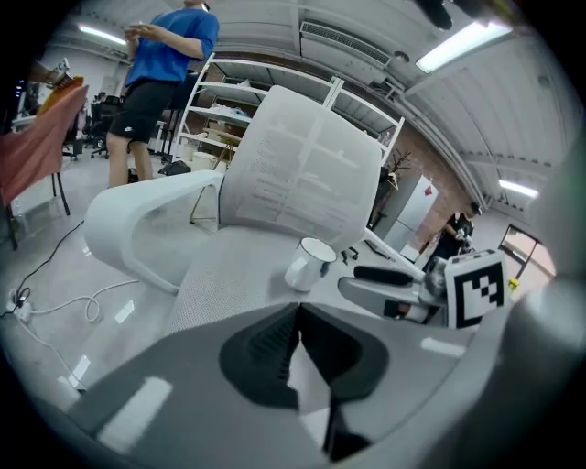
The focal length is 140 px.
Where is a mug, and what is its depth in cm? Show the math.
Location: (310, 265)
Edge pixels: (293, 258), (325, 274)
Size in the image = √((325 − 293)² + (274 − 258)²) = 36 px
Physical size ≈ 6.2 cm
Distance = focal length × physical size ÷ size in the image = 140 × 6.2 ÷ 36 = 24.1 cm
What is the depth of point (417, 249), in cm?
253.5
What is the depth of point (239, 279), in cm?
24.2
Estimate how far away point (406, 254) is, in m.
2.574
